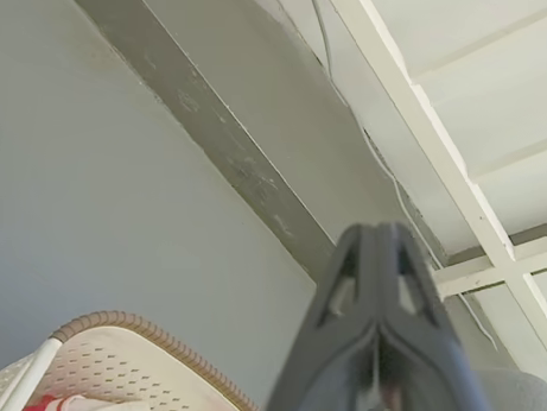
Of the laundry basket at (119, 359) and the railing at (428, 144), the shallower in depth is the laundry basket.
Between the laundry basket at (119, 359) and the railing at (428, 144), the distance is 55.1cm.
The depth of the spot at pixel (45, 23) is 65.7cm.
